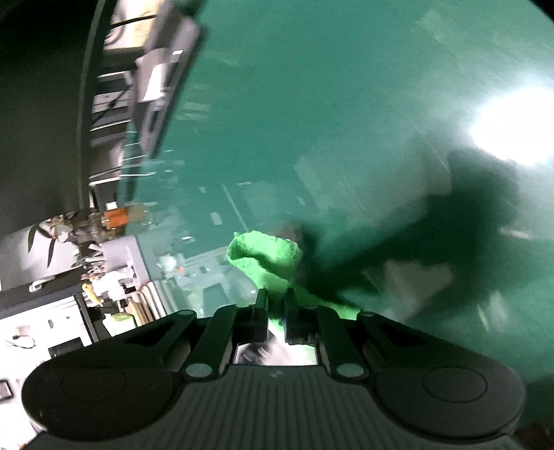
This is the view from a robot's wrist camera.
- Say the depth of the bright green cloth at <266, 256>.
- 14.6 cm.
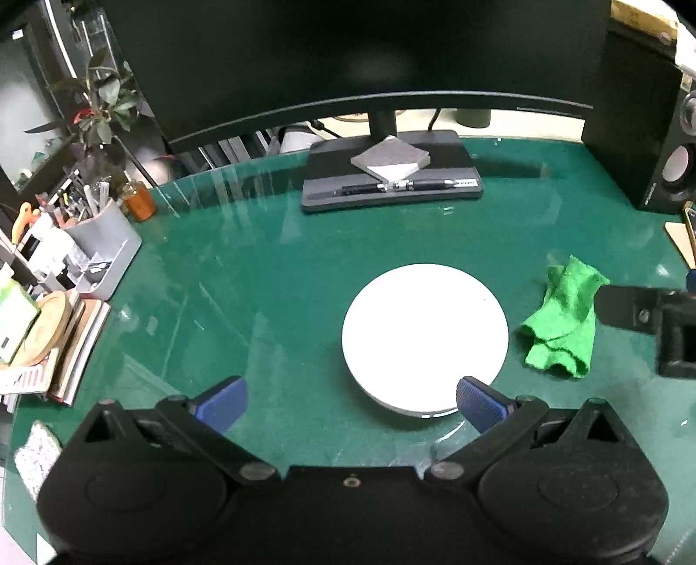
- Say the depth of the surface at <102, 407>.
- 7.5 cm.
